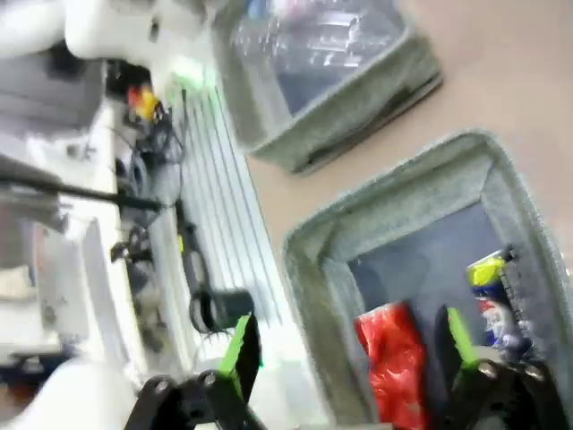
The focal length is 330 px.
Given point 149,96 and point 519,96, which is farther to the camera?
point 149,96

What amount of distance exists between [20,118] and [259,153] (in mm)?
3273

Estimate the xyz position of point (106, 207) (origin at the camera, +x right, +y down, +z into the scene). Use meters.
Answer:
(-0.577, -0.057, 0.975)

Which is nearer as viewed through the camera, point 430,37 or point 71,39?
point 430,37

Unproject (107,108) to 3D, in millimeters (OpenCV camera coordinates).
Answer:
(-565, -376, 915)

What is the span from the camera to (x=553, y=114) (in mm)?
218

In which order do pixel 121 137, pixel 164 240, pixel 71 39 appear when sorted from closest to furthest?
pixel 71 39
pixel 164 240
pixel 121 137

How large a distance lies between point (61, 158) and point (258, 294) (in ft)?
2.753

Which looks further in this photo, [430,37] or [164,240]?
[164,240]

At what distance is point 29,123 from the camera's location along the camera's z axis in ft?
7.730

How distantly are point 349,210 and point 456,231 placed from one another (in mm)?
105

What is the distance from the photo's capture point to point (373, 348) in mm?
278

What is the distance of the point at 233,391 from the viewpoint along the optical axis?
0.087 metres

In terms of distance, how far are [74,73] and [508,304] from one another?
11.490ft

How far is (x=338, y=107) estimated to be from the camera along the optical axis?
0.950 ft

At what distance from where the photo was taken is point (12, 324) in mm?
788

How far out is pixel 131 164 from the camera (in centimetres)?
91.5

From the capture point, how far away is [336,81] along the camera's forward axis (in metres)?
0.361

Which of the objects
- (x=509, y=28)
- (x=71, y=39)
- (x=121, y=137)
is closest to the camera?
(x=509, y=28)

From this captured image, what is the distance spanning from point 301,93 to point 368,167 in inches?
5.34

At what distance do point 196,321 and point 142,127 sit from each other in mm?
639

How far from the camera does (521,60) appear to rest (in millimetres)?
236

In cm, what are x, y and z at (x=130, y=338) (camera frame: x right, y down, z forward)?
(-42.1, 31.5, 80.6)
